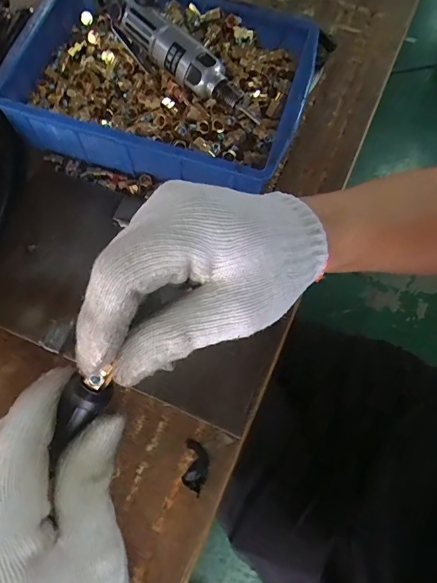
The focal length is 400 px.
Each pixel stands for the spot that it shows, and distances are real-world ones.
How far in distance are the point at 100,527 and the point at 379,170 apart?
1413 mm

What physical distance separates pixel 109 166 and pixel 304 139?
23.0 cm

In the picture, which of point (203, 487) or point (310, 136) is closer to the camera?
point (203, 487)

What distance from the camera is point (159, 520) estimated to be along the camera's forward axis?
344 mm

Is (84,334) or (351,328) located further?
(351,328)

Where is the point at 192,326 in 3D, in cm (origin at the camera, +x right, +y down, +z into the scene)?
(-1.2, 1.6, 18.7)

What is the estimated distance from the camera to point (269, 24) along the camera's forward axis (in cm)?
43.5

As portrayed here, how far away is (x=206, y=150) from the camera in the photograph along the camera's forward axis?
365mm

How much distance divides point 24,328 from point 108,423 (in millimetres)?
213

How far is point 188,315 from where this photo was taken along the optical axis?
18.7 centimetres

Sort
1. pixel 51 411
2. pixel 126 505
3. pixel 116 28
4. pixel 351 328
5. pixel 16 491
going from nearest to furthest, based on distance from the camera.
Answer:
pixel 16 491 < pixel 51 411 < pixel 126 505 < pixel 116 28 < pixel 351 328

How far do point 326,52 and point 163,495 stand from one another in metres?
0.54

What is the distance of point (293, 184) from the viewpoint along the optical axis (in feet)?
1.50

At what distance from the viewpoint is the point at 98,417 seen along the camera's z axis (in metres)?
0.19

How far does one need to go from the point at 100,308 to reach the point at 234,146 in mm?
253

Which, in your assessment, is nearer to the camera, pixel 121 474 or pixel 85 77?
pixel 121 474

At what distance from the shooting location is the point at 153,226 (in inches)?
6.74

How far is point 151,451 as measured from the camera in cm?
35.9

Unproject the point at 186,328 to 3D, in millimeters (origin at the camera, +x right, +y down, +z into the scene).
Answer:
(-15, 17, 187)

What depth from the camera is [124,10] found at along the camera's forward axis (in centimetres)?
37.5

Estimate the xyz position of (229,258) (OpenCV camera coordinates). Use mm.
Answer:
(5, -16, 185)

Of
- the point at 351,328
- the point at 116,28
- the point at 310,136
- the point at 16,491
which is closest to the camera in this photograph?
the point at 16,491

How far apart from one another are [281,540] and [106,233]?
35.9 centimetres
